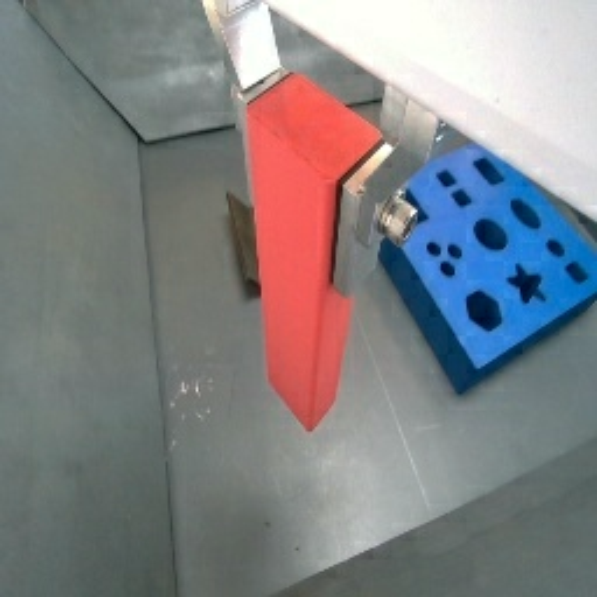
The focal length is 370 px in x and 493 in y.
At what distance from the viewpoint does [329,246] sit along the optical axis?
0.415ft

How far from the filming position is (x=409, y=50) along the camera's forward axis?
0.07 metres

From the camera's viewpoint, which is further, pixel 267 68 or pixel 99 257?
pixel 99 257

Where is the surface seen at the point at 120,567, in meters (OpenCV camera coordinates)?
(-0.141, 0.167, 0.297)

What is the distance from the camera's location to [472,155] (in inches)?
21.27

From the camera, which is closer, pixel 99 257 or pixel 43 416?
pixel 43 416

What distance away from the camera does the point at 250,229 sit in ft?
1.66

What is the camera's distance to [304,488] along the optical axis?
37.3cm

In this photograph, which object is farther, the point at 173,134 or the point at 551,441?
the point at 173,134

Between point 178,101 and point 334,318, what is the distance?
0.55m

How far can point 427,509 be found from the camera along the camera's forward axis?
367 mm

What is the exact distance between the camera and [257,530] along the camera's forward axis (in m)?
0.35

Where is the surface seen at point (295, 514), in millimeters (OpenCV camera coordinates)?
(3, 162, 362)

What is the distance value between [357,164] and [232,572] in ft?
1.07

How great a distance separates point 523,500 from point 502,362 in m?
0.12

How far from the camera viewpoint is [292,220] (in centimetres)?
13.0

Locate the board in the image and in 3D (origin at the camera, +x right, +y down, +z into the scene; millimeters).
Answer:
[502, 292], at (250, -5, 428)

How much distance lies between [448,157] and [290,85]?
481mm
